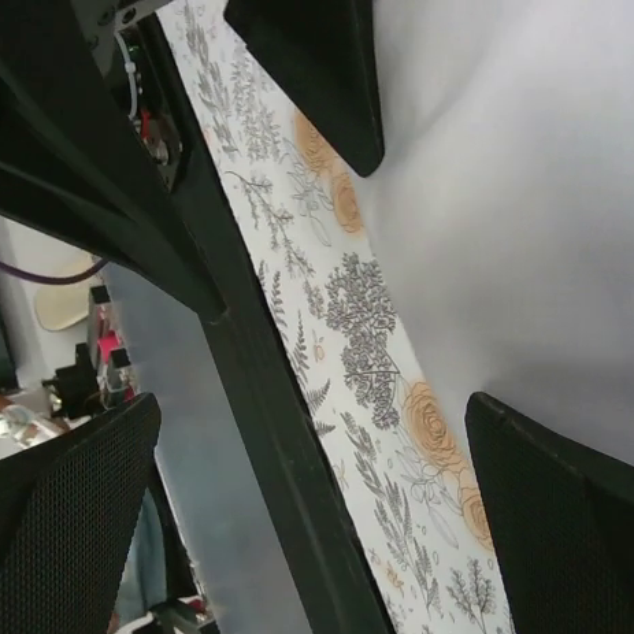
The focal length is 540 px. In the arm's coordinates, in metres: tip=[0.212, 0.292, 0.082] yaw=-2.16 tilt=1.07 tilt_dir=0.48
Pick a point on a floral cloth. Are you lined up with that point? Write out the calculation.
Floral cloth: pixel (403, 471)
Spot straight below the gripper: (501, 340)
Error right in the picture: about -0.044 m
Error up in the picture: about -0.087 m
Picture right, in the arm's axes = (cos(yaw), sin(yaw)) = (cos(-2.16), sin(-2.16)) = (-0.556, -0.831)
Picture up, in the arm's axes = (-sin(yaw), cos(yaw)) = (0.831, -0.556)
Move = error right * picture right + error up * picture up = -0.044 * (-0.556, -0.831) + (-0.087) * (0.831, -0.556) = (-0.048, 0.085) m
Target = tip + move = (0.212, 0.292) + (-0.048, 0.085) = (0.164, 0.377) m
Distance to move = sqrt((-0.048)^2 + 0.085^2) = 0.098 m
Lined up (within 0.02 m)? 0.098 >= 0.02, so no
